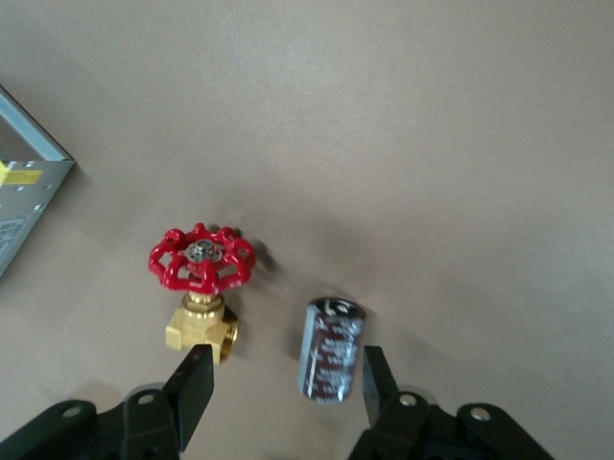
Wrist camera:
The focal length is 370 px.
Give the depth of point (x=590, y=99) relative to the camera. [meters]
0.16 meters

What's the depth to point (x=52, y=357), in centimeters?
26 centimeters

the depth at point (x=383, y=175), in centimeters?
19 centimeters

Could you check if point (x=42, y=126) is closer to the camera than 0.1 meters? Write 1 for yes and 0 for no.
0

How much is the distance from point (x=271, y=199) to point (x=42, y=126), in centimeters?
15 centimeters

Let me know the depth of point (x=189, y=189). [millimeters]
212 millimeters

